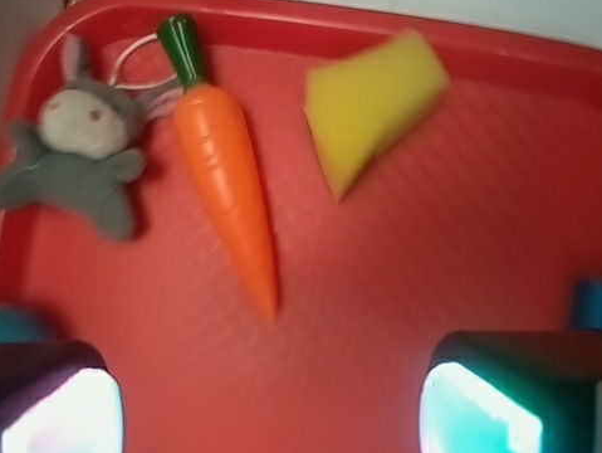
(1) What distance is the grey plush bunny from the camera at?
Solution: Estimated at 15.5 cm.
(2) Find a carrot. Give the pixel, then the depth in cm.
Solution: (229, 188), 16.3 cm
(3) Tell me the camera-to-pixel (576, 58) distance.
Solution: The depth is 16.6 cm.
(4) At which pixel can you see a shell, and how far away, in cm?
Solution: I don't see any shell in this image.
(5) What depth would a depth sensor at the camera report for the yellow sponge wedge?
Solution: Roughly 15.2 cm.
